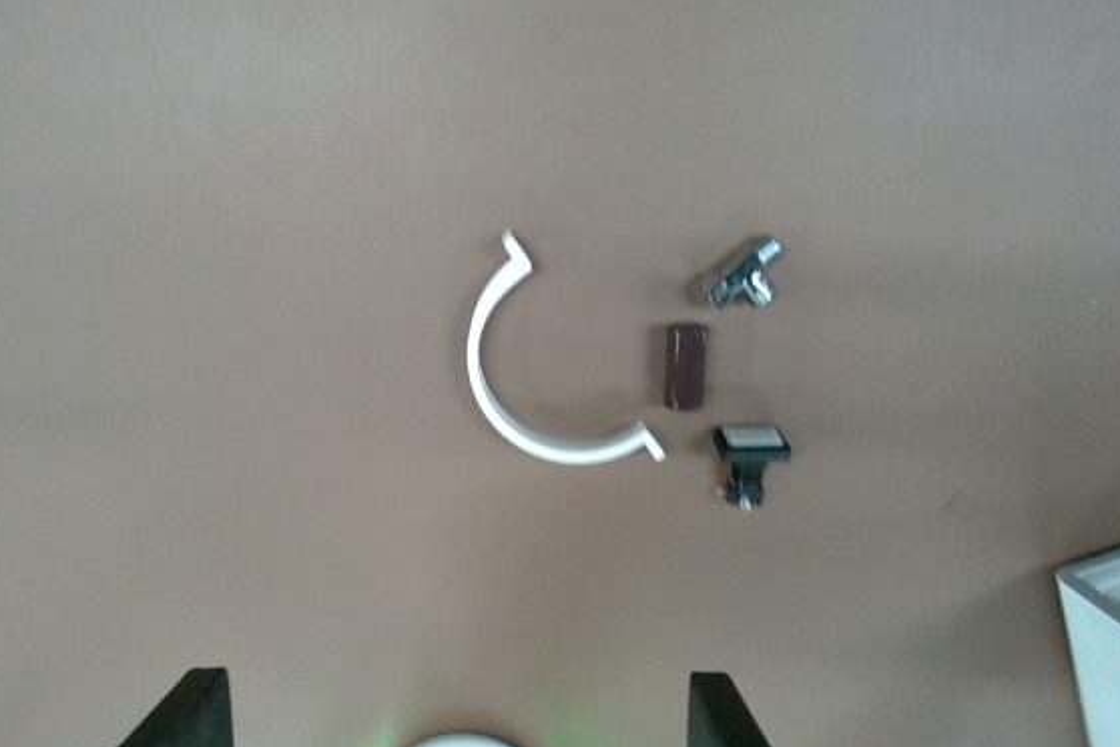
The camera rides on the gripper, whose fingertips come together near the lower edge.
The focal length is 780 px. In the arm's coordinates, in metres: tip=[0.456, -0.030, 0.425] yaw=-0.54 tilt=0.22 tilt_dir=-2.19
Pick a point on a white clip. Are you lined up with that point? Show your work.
White clip: pixel (478, 352)
Going straight down, the gripper lands at: (502, 328)
Error right in the image ≈ -0.018 m
Error up in the image ≈ -0.017 m
Image right, in the arm's axes = (cos(yaw), sin(yaw)) = (cos(-0.54), sin(-0.54)) = (0.858, -0.514)
Image up, in the arm's axes = (-sin(yaw), cos(yaw)) = (0.514, 0.858)
Move = error right × image right + error up × image up = -0.018 × (0.858, -0.514) + (-0.017) × (0.514, 0.858) = (-0.024, -0.005) m
Goal = tip + move = (0.456, -0.030) + (-0.024, -0.005) = (0.432, -0.035) m
Length of the move = √((-0.024)² + (-0.005)²) = 0.025 m
Lined up (within 0.02 m)? 0.025 ≥ 0.02, so no
